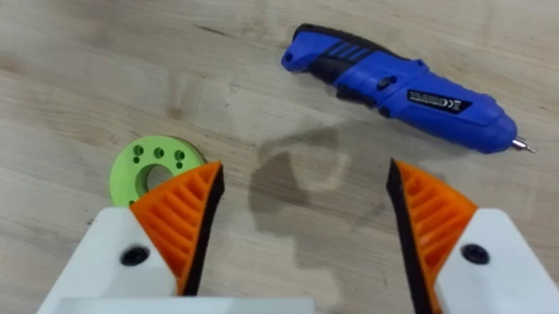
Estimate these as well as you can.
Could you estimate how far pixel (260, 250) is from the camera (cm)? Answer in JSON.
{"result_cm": 34.3}
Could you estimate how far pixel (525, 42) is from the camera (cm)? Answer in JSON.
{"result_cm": 31.4}
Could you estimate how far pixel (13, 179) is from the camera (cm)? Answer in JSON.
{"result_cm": 36.6}
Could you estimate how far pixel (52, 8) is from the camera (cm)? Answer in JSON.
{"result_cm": 35.8}
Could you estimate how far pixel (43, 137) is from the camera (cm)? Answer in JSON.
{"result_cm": 36.2}
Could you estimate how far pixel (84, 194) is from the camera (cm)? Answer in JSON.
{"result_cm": 35.9}
